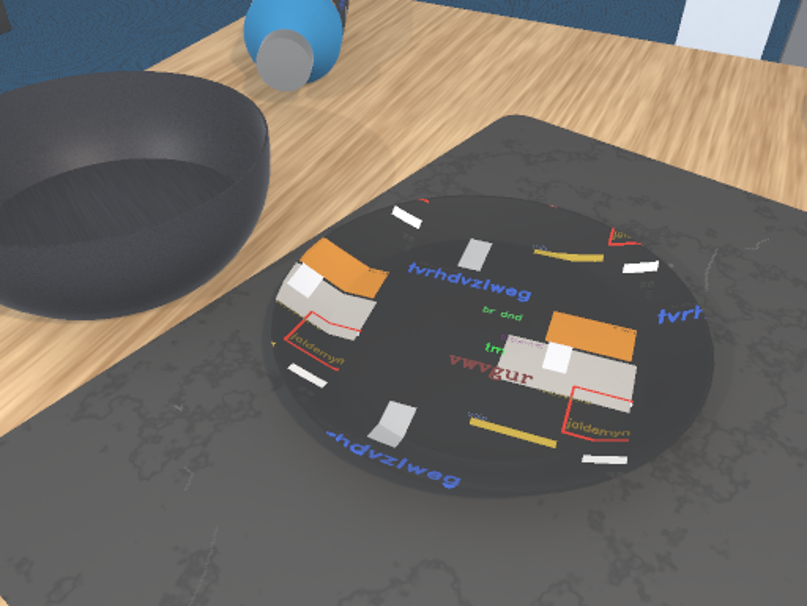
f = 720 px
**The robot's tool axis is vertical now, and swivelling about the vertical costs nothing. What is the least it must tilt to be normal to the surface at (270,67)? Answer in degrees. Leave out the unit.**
90

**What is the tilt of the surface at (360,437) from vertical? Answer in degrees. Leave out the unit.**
60

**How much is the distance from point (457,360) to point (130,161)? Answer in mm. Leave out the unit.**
201

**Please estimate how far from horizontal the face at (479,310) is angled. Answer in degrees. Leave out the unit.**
0

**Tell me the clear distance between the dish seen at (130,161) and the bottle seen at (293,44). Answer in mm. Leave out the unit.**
63

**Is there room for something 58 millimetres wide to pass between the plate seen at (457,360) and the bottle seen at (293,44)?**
Yes.

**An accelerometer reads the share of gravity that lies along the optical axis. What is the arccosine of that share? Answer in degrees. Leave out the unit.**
49

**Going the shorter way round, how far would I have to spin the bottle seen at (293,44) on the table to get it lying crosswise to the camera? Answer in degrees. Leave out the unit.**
90

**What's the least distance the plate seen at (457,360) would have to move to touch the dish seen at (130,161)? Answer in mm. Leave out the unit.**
23

